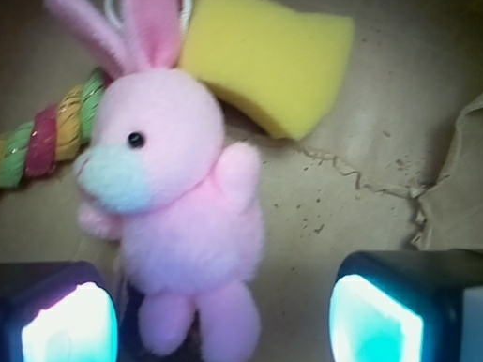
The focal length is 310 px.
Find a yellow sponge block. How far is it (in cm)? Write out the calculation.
Pixel: (266, 62)
Endpoints: (248, 116), (279, 4)
Size in pixels = sqrt((279 - 248)^2 + (116 - 4)^2) = 116 px
Physical size ≈ 3.4 cm
Distance from the camera = focal length * physical size / size in pixels = 310 * 3.4 / 116 = 9.1 cm
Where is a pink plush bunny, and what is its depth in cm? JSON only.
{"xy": [173, 216], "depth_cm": 7.9}
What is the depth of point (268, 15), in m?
0.086
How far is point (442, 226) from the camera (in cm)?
11.8
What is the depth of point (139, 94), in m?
0.076
